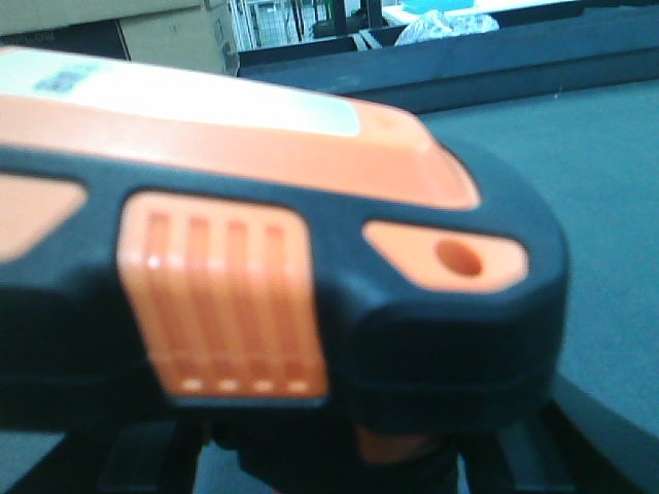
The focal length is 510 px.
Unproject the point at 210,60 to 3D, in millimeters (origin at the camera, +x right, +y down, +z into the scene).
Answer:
(-152, -216, 651)

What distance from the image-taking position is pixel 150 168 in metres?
0.06

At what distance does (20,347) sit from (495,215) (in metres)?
0.06

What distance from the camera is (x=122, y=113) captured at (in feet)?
0.22

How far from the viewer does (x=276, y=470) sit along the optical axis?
89 mm

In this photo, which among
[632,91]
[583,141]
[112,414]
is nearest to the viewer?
[112,414]

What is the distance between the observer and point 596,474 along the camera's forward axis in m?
0.07

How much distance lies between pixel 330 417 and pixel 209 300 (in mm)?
23

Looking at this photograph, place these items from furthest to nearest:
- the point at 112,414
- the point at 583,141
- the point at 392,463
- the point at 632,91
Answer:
the point at 632,91, the point at 583,141, the point at 392,463, the point at 112,414

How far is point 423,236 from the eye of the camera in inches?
2.44

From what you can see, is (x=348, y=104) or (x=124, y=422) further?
(x=348, y=104)

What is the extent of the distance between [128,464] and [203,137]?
2.14 inches

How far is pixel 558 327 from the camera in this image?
61 millimetres

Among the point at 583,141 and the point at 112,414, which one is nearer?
the point at 112,414

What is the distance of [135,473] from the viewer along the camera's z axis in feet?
0.26

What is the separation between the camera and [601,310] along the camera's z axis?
29.1cm

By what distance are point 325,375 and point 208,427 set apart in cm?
4.0

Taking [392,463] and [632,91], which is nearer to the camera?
[392,463]

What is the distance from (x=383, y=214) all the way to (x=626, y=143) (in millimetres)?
524

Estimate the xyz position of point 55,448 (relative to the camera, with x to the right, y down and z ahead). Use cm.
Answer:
(-4.2, 3.4, 7.9)

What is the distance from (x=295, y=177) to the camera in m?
0.07

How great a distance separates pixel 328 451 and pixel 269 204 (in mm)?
47

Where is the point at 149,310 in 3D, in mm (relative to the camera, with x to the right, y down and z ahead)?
(-19, 9, 55)
